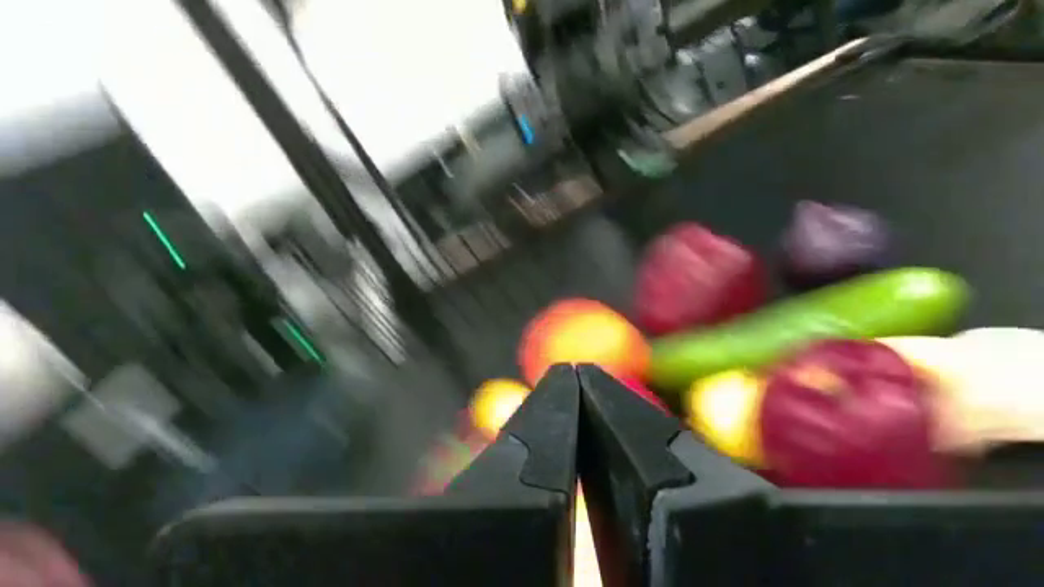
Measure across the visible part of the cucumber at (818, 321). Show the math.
True size ≈ 18.2 cm
Edge pixels: (652, 357), (969, 289)
Apparent size = sqrt((969 - 652)^2 + (357 - 289)^2) = 324 px
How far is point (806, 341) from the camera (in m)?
0.272
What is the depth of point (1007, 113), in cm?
41.6
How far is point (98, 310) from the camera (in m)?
1.095
